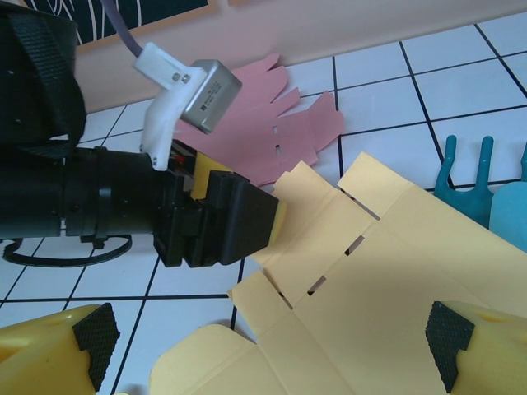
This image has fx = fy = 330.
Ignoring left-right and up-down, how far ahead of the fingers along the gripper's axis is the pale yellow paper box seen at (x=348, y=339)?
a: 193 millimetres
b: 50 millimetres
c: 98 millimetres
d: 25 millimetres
c
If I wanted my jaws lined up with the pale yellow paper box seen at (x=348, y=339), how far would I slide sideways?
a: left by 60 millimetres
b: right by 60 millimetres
b
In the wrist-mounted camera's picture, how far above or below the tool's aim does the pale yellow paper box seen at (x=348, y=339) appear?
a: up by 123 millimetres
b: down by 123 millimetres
b
